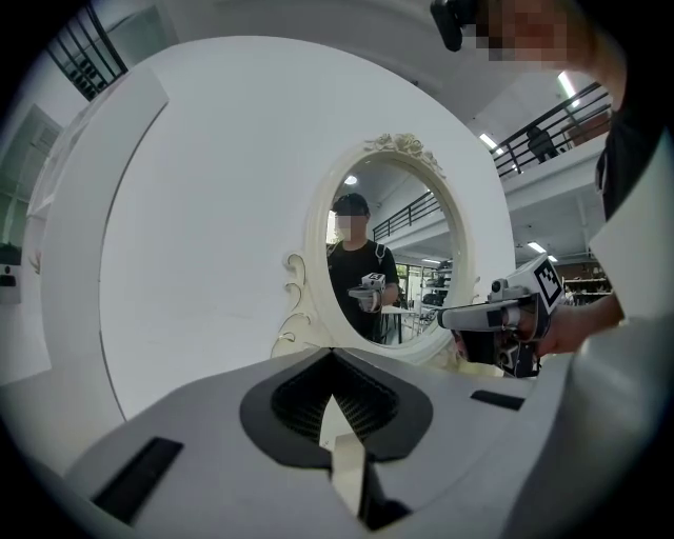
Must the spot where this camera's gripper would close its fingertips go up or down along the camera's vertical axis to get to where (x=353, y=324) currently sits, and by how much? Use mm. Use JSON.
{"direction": "down", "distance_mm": 82}

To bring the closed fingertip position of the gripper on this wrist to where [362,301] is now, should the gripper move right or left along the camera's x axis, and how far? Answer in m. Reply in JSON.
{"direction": "right", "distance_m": 0.062}

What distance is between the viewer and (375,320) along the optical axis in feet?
1.304

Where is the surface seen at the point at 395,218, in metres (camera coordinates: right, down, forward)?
(0.176, -0.150, 0.437)

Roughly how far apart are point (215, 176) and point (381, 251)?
1.659ft

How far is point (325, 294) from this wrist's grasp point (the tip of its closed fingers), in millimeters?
232

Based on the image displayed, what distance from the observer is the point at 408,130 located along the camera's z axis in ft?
1.438

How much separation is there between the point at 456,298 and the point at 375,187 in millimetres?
435

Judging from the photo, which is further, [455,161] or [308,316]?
[455,161]

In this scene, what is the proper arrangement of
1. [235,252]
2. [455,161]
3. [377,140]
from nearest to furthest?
1. [235,252]
2. [377,140]
3. [455,161]

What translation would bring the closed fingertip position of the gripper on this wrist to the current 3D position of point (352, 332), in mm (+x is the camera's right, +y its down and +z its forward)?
(31, 90, 237)

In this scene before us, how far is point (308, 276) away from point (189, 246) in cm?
31.9

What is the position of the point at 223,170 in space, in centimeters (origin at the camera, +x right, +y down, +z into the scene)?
(-30.5, -27.3, 34.1)

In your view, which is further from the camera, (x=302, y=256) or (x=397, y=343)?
(x=397, y=343)

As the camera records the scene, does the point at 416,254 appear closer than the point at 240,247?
No

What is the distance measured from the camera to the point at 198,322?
1.011ft

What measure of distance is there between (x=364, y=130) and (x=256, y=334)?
656 millimetres

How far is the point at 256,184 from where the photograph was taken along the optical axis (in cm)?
35.1

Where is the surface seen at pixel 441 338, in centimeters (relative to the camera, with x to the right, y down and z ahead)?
(32.2, 21.0, 40.6)

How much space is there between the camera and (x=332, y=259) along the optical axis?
0.375m

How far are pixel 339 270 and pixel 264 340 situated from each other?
0.792ft

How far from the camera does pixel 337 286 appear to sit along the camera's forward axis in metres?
0.377

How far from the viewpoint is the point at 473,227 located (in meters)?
0.468

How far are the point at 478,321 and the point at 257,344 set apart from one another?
40.5 centimetres

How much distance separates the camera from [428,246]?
17.92 inches

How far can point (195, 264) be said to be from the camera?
1.039 feet

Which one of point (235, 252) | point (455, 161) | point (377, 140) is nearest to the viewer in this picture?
point (235, 252)
